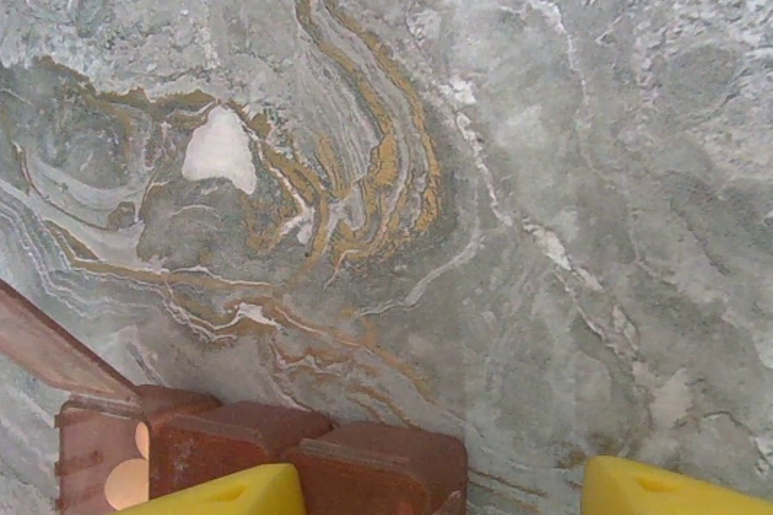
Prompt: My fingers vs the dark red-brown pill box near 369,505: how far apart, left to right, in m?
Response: Left by 0.012m

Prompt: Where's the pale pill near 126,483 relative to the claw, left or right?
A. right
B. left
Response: B

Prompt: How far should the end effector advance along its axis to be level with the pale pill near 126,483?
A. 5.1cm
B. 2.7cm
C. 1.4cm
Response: C

